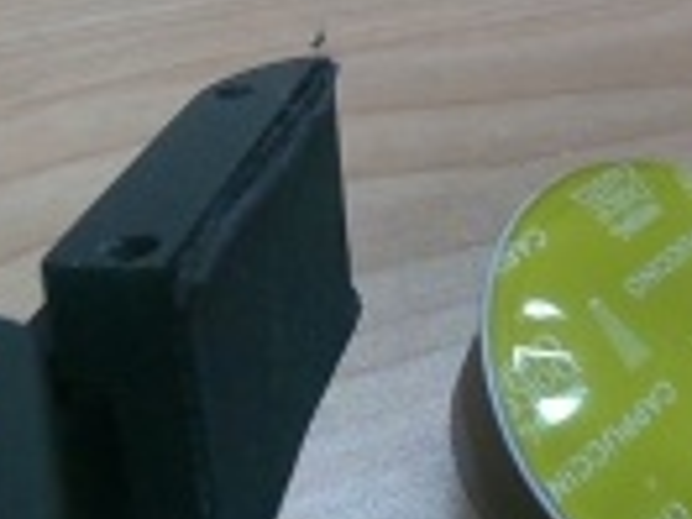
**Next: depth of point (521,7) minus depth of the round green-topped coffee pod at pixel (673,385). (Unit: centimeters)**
7.4 centimeters

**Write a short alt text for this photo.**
A black gripper part stands beside a round capsule with a shiny green lid on a wood-grain surface.

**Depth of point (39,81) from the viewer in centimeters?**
19.7 centimeters

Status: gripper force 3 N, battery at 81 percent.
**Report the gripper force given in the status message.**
The gripper force is 3 N.

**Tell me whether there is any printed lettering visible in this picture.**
Yes, there is.

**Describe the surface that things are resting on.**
They are on a light, wood-grain surface.

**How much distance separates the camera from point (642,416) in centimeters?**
11.9 centimeters

